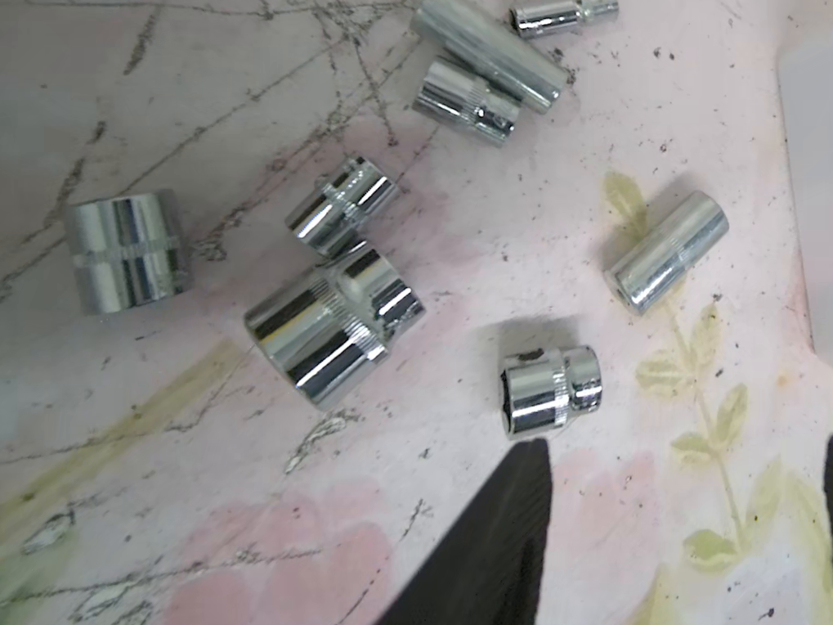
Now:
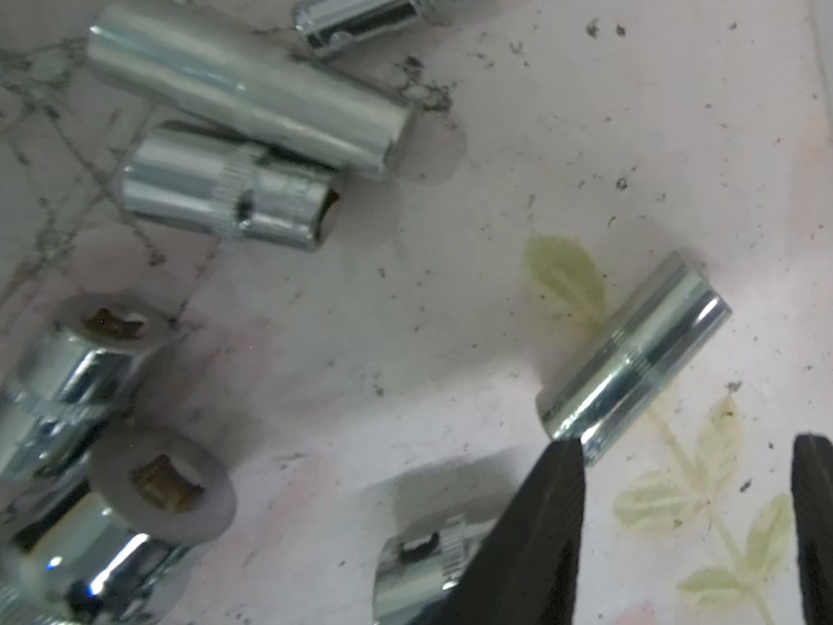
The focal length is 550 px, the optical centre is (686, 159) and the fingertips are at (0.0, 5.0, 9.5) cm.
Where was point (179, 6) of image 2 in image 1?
out of view
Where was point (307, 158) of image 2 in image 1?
[511, 93]
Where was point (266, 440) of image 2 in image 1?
[430, 278]
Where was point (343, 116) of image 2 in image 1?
[535, 71]
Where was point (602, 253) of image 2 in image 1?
[647, 190]
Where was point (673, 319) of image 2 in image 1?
[701, 224]
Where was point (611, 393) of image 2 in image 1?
[661, 265]
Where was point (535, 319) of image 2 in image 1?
[604, 226]
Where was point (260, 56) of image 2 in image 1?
[498, 30]
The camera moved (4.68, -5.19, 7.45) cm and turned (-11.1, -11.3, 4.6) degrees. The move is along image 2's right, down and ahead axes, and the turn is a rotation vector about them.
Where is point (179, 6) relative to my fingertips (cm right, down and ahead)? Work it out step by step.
Match in image 1: out of view, so can't triangulate
Estimated depth ≈ 9.7 cm
Right of the camera ≈ -8.9 cm
Down from the camera ≈ -2.5 cm
From the fingertips = (right, down, depth) - fingertips = (-8.9, -2.5, 9.7) - (0.0, 5.0, 9.5) = (-8.9, -7.5, 0.2) cm
Between the fingers? no
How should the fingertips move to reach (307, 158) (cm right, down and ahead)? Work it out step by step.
Match in image 1: (511, 93)
Lens distortion: small
Corrected for the turn = (511, 93) rotated by (11.1, 11.3, -4.6) degrees = (612, -4)
Shift in x = 612 - 307 = 305 px
Pixels from centre = 612 - 686 = -74 px
Depth = (focal length * move right - pixels from centre * move ahead) / shift = (550 * 4.68 - (-74) * 7.45) / 305 = (2574 - (-551.3)) / 305 = 3125.3 / 305 = 10.2 cm
Right of the camera = (x - centre x) * depth / focal length = (307 - 686) * 10.2 / 550 = -7.0 cm
Down from the camera = (y - centre y) * depth / focal length = (158 - 159) * 10.2 / 550 = 0.0 cm
From the fingertips = (right, down, depth) - fingertips = (-7.0, 0.0, 10.2) - (0.0, 5.0, 9.5) = (-7.0, -5.0, 0.7) cm
Between the fingers? no
